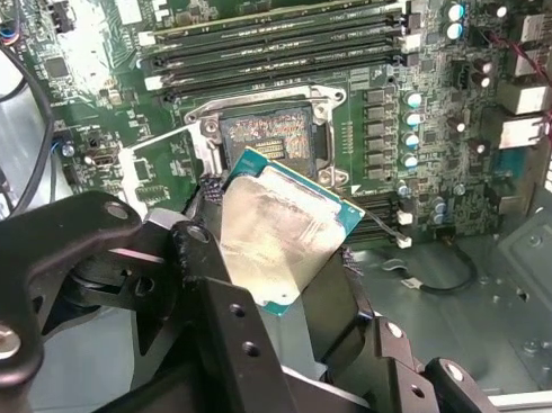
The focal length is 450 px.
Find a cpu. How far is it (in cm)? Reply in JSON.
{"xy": [281, 238], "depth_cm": 14.6}
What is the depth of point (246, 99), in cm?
27.8
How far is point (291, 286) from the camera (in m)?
0.16
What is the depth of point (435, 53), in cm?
26.1
